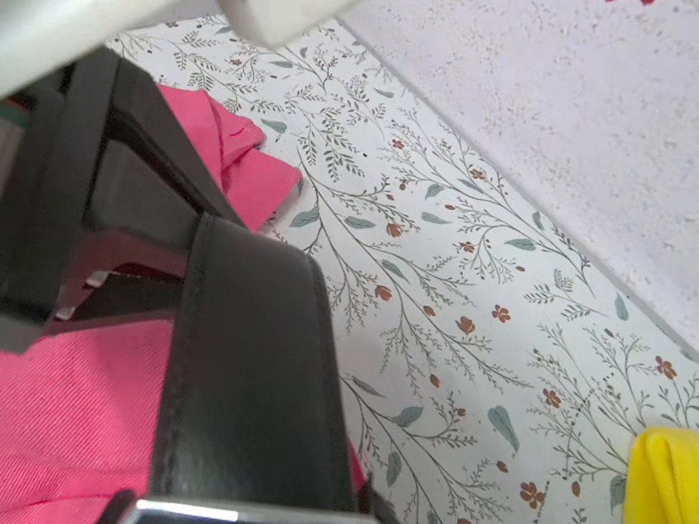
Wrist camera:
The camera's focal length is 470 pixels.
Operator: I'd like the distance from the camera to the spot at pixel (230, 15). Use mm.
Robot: 62
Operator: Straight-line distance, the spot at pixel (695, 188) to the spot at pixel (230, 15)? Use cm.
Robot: 54.6
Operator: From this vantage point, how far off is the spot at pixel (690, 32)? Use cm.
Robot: 46.6
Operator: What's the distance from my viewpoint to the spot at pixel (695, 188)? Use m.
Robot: 0.504
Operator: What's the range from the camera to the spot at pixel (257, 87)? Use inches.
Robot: 22.2
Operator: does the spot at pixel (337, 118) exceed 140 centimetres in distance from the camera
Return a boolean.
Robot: false
